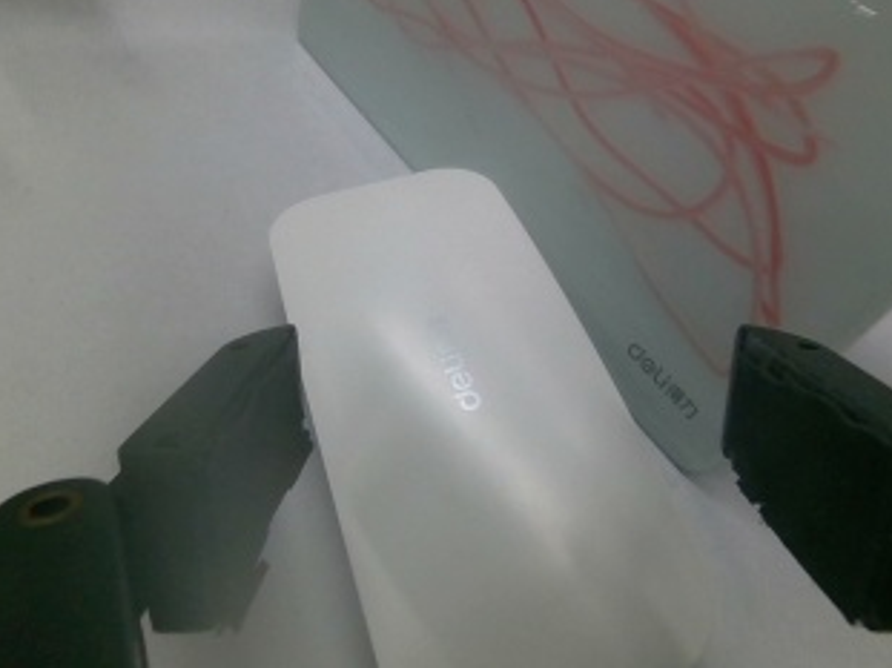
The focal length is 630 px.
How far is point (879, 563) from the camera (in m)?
0.064
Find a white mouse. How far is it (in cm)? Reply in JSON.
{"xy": [532, 566], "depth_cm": 10.7}
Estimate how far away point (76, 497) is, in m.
0.060
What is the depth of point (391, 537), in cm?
11.1
